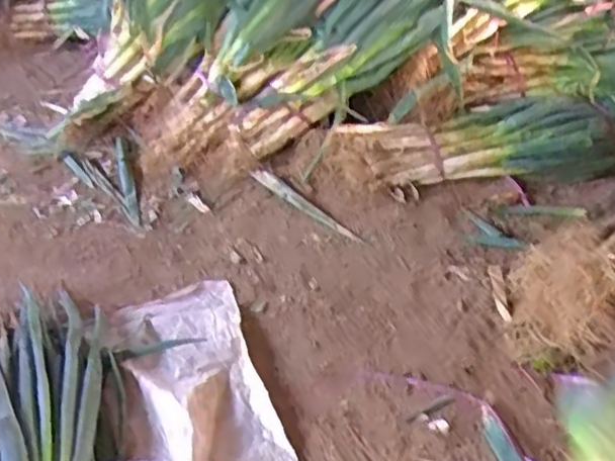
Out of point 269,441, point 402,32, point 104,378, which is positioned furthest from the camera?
point 402,32

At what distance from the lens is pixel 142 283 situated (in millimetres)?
1325

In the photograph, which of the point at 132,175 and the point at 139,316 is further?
the point at 132,175

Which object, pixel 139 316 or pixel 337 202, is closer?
pixel 139 316

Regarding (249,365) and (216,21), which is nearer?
(249,365)

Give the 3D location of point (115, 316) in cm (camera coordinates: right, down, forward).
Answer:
(-34.3, 15.5, 117.3)

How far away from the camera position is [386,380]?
1037 millimetres

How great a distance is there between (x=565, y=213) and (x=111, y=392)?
36.68 inches

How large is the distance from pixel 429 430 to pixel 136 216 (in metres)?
0.789

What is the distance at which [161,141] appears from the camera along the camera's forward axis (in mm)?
1514

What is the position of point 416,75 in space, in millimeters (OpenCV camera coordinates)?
(244, -348, 1481)

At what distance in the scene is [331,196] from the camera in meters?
1.450

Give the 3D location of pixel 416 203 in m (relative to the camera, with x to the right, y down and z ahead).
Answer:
(0.234, -0.058, 1.419)

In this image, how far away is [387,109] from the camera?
5.053ft

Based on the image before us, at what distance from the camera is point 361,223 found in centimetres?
138.2

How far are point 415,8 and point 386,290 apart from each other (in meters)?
0.617

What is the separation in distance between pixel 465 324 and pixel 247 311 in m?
0.386

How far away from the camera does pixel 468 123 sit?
1492 millimetres

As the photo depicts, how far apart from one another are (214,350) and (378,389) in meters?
0.282

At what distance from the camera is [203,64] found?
1.568 metres

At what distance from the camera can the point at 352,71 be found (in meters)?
1.463

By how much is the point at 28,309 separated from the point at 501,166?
997 millimetres

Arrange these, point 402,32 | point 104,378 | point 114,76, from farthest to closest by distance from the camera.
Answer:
point 114,76, point 402,32, point 104,378
